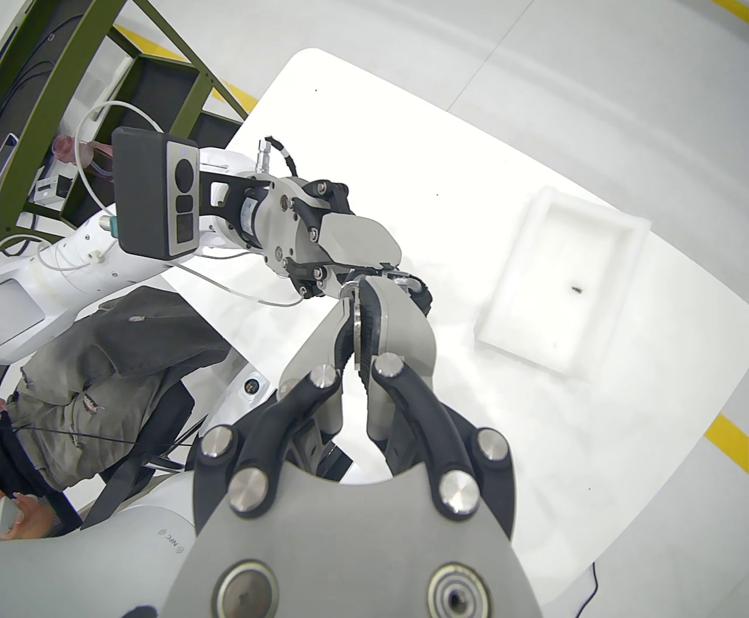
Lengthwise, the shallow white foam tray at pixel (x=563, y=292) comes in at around 26.0 centimetres.
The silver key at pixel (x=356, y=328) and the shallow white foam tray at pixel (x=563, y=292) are 44.4 centimetres apart.
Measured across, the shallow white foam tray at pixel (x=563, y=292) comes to 17.4 centimetres.
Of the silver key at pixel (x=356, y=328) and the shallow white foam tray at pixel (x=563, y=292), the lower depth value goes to the silver key.
